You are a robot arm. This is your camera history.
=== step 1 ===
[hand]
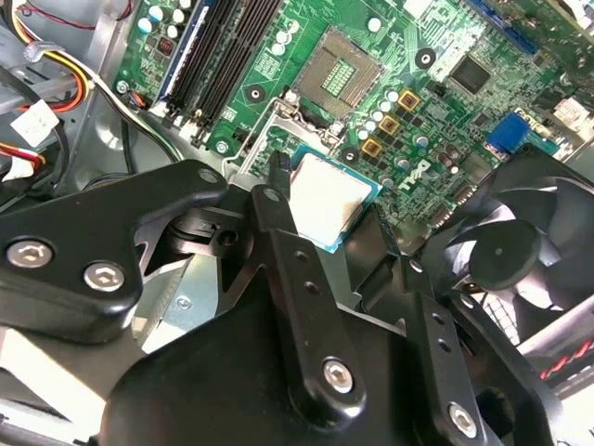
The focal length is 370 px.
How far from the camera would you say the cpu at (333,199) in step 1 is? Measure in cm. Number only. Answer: 14.9
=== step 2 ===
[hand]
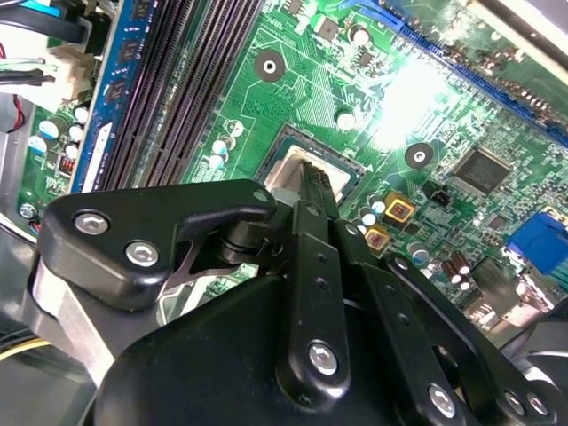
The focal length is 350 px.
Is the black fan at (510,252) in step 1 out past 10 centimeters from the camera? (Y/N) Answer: Y
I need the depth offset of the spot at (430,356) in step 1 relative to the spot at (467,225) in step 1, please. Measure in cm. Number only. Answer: -13.4
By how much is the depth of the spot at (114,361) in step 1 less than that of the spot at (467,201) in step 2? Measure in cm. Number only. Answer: 10.5
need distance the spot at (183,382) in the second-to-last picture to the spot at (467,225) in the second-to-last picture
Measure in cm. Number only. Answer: 19.6
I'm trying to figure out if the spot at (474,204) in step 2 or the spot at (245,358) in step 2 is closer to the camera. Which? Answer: spot at (245,358) in step 2
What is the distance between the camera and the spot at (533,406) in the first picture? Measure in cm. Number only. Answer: 8.8
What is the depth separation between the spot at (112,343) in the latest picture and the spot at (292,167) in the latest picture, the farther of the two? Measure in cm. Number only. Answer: 9.1
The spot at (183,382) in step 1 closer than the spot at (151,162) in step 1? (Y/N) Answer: Y
